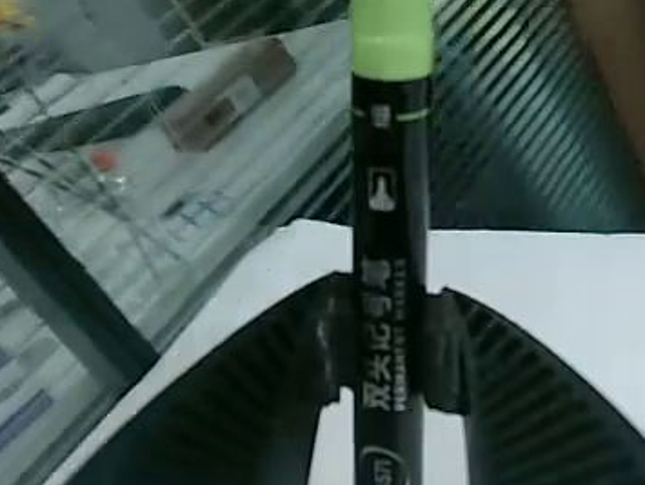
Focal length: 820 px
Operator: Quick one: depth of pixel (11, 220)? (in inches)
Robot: It's about 27.4 inches away.
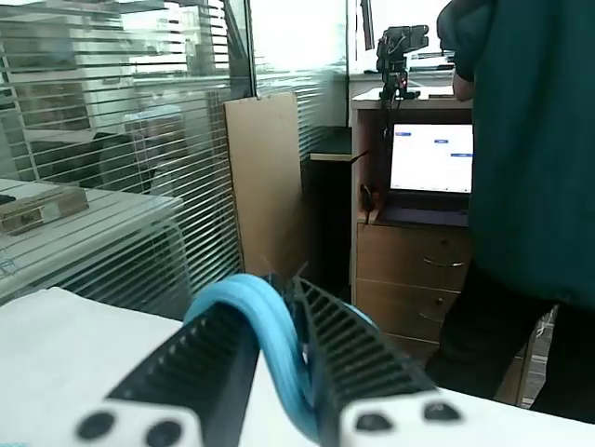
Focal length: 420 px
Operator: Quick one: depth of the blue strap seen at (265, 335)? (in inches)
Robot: It's about 4.4 inches away.
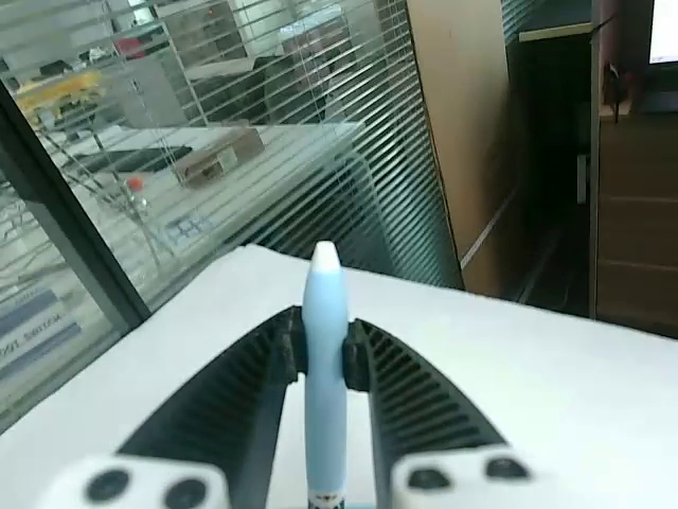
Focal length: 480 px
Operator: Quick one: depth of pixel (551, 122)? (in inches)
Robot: It's about 65.4 inches away.
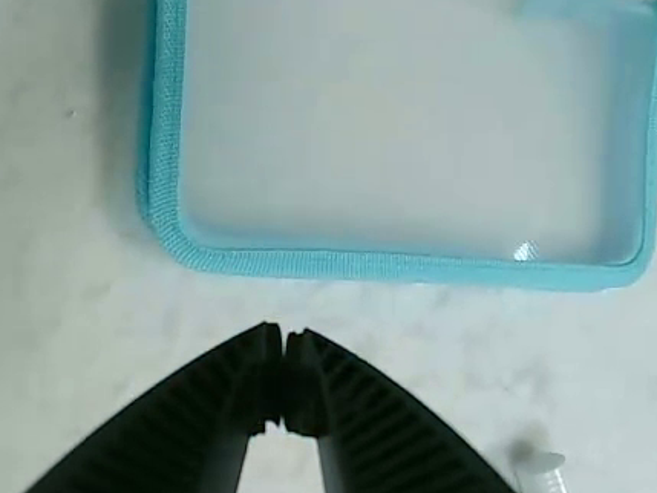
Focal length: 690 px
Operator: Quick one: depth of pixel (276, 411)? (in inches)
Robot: It's about 5.2 inches away.
